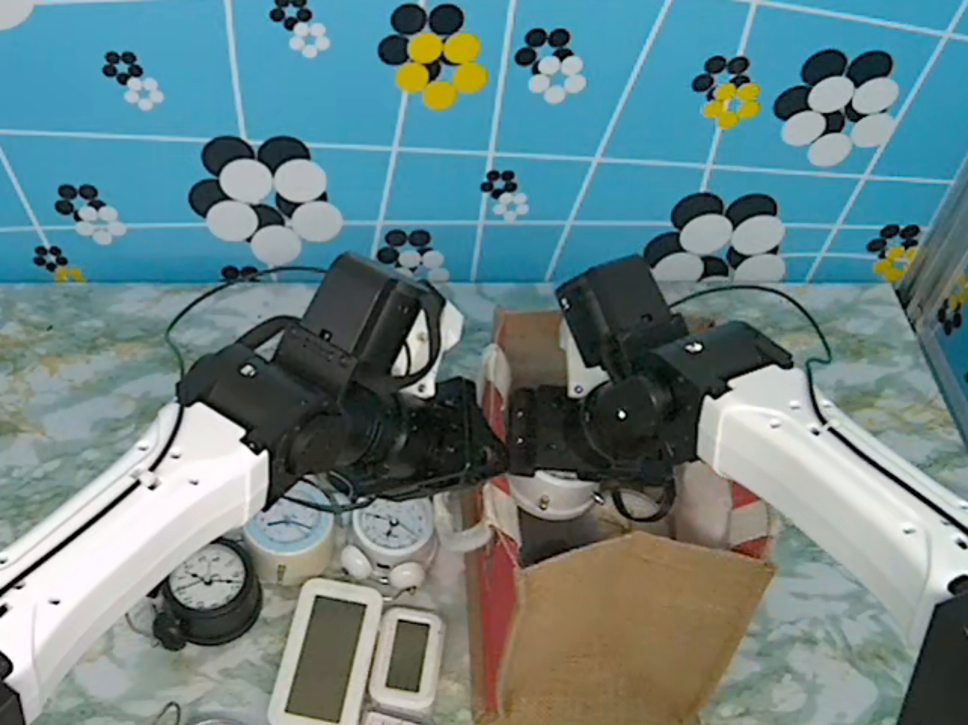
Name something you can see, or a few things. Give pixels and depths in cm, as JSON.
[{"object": "large white digital clock", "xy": [320, 698], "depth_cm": 89.1}]
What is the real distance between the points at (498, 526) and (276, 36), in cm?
52.6
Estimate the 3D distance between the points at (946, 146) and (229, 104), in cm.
72.2
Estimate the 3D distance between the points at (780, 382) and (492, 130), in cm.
56.0
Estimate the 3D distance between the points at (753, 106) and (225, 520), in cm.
78.5
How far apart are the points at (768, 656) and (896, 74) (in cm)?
56.2
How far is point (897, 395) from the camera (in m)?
1.149
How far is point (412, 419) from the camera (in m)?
0.706
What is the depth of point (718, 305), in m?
1.225
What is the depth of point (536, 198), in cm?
118.5
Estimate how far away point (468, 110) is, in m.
1.100
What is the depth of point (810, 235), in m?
1.215
